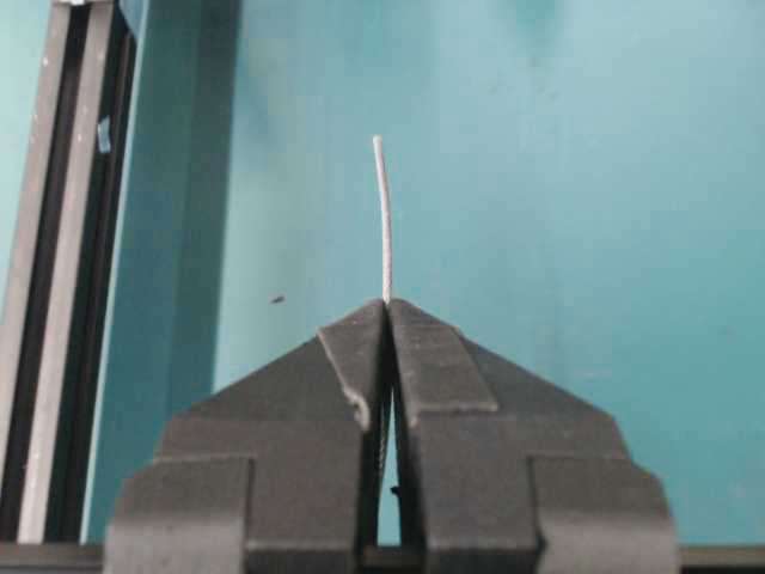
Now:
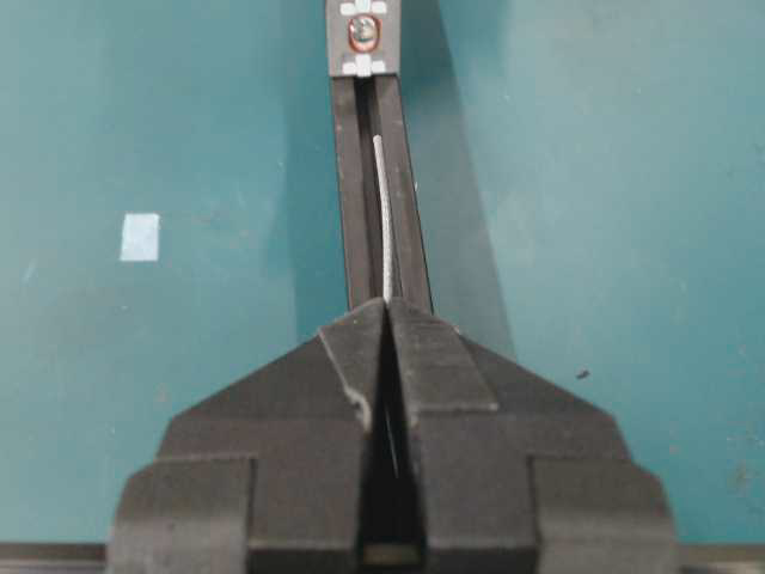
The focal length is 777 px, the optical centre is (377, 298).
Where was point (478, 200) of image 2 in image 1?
[230, 116]
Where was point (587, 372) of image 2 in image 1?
[284, 298]
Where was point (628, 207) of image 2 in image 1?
[373, 128]
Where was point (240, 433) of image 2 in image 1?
on the gripper
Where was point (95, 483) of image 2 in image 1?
out of view
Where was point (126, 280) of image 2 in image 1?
out of view
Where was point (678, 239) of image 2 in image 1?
[411, 166]
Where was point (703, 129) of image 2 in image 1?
[481, 39]
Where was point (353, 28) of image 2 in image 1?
out of view
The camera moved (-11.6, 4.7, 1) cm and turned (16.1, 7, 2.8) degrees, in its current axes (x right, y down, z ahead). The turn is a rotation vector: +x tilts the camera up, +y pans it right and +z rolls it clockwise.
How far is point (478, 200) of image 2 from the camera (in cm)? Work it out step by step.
Same point in image 1: (230, 116)
Lens distortion: small
Corrected for the turn = (230, 116) rotated by (-16.1, -7, -2.8) degrees = (130, 345)
Parallax in x = 130 - 478 = -348 px
Pixels from centre = 130 - 377 = -247 px
Depth = (focal length × move right - pixels from centre × move ahead) / parallax = (777 × (-11.6) - (-247) × 1) / (-348) = (-9013.2 - (-247)) / (-348) = -8766.2 / (-348) = 25.2 cm
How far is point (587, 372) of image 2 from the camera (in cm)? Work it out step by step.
Same point in image 1: (284, 298)
Lens distortion: small
Corrected for the turn = (284, 298) rotated by (-16.1, -7, -2.8) degrees = (185, 533)
Parallax in x = 185 - 587 = -402 px
Pixels from centre = 185 - 377 = -192 px
Depth = (focal length × move right - pixels from centre × move ahead) / parallax = (777 × (-11.6) - (-192) × 1) / (-402) = (-9013.2 - (-192)) / (-402) = -8821.2 / (-402) = 21.9 cm
